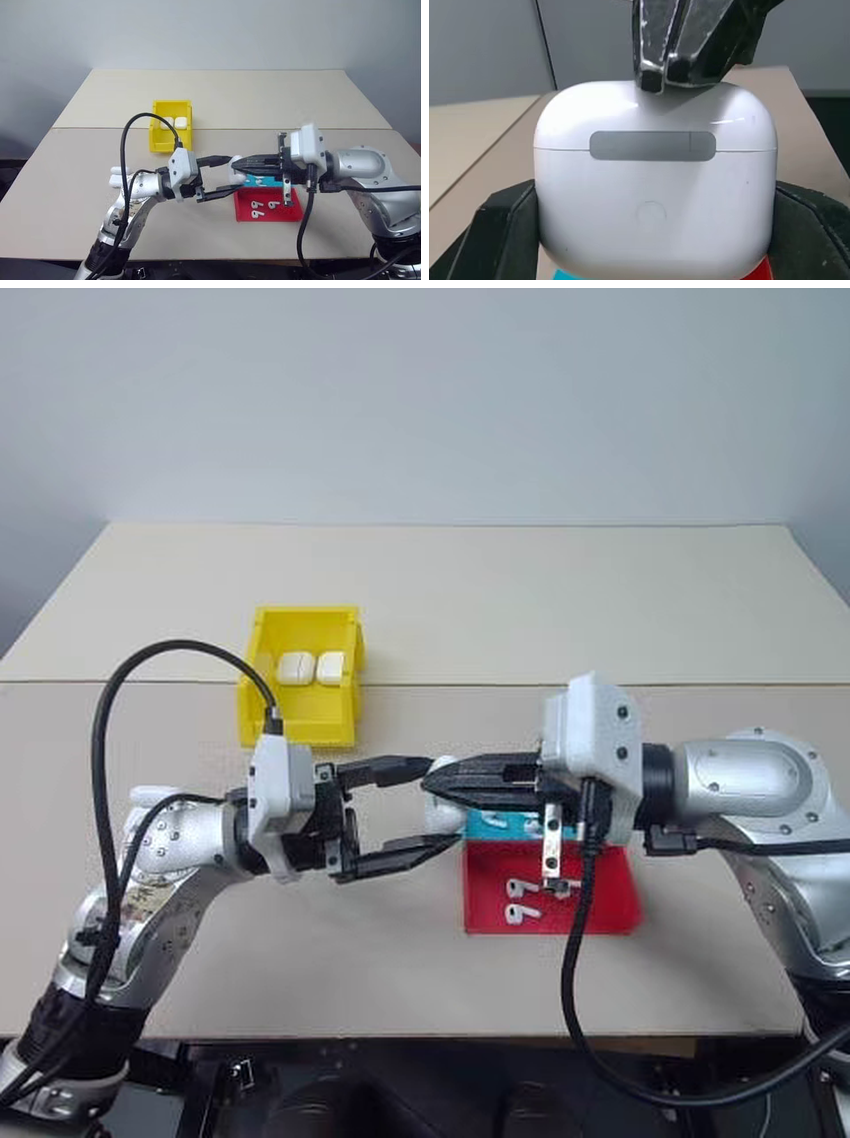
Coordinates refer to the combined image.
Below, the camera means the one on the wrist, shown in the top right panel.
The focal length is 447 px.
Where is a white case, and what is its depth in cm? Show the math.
Position in the image: (654, 192)
Edge pixels: (535, 180), (774, 186)
Size in pixels = √((774 − 535)² + (186 − 180)²) = 239 px
Physical size ≈ 5.0 cm
Depth = focal length × physical size ÷ size in pixels = 447 × 5.0 ÷ 239 = 9.4 cm
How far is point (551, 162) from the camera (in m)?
0.09
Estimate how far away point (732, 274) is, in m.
0.09
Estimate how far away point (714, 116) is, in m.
0.09
